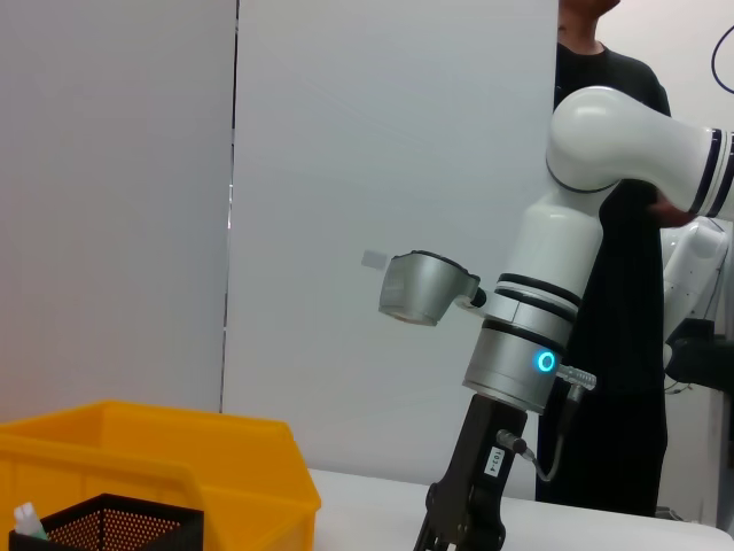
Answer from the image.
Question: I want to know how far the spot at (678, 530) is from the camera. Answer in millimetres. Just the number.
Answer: 700

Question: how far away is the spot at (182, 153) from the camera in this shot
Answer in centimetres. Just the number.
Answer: 80.1

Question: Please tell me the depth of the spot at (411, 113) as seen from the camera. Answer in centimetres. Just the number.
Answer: 84.2

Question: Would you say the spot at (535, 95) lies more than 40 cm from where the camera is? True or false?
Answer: true

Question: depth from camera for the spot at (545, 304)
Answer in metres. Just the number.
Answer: 0.525

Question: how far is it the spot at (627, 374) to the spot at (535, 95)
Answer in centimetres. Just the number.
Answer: 53.9

